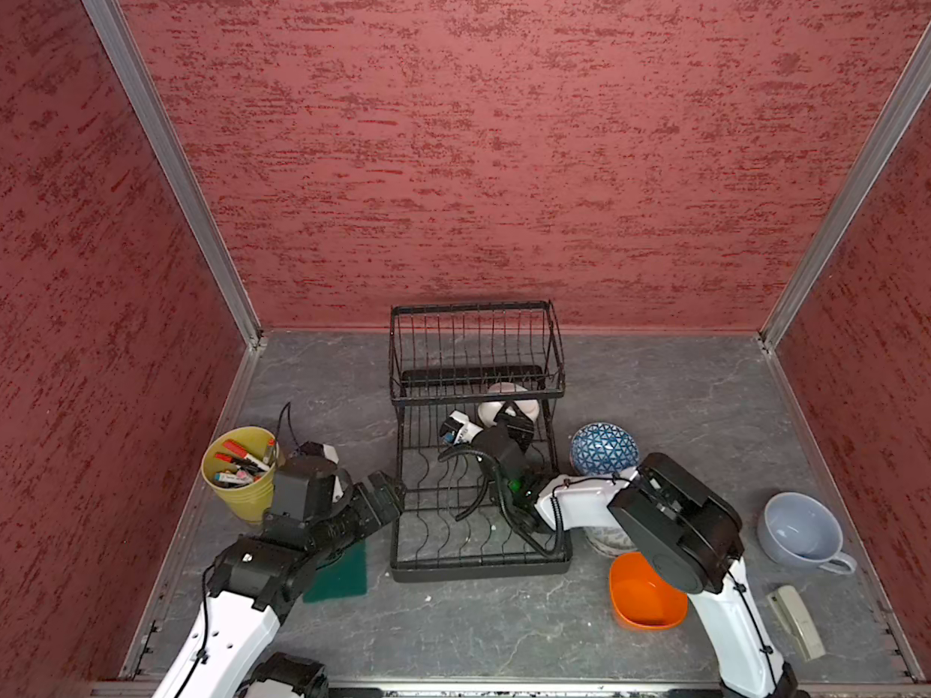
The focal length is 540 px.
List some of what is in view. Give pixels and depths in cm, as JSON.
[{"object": "red handled tool in cup", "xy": [246, 463], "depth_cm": 90.3}, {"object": "green sponge cloth", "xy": [340, 577], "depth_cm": 87.3}]
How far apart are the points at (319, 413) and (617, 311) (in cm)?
68.1
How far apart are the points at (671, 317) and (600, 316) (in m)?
0.163
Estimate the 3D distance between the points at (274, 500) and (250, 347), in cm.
79.5
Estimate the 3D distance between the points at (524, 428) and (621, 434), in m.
0.192
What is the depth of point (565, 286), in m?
1.170
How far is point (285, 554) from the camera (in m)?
0.547
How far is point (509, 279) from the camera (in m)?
1.156
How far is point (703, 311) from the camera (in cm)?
122.1
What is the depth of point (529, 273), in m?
1.139
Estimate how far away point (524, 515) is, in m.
0.765
